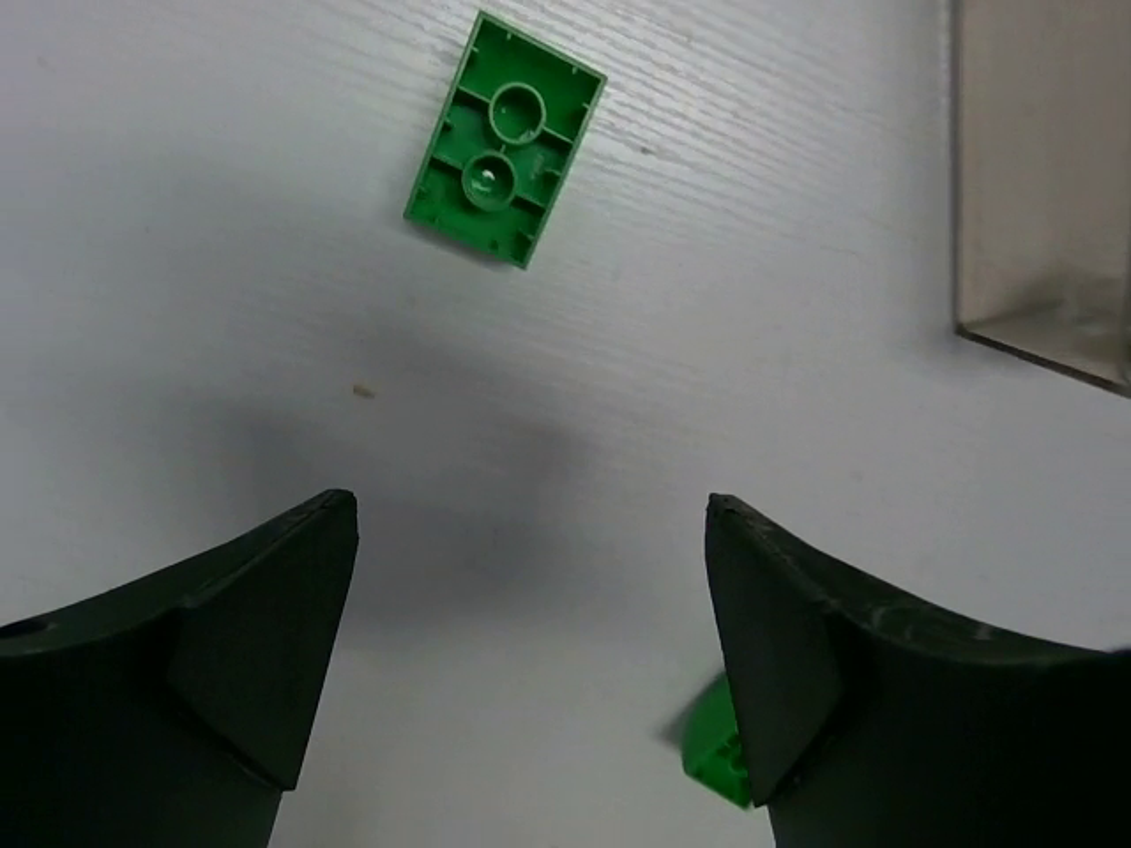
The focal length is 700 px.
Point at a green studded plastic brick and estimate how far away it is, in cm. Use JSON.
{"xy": [520, 101], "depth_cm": 16.3}
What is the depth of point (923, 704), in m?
0.061
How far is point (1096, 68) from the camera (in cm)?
19.1
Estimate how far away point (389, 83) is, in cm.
17.1
